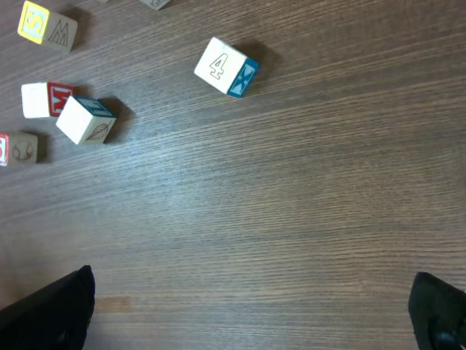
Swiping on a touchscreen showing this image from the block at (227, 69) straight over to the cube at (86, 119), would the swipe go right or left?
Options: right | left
left

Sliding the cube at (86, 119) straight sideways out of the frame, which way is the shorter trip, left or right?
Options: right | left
left

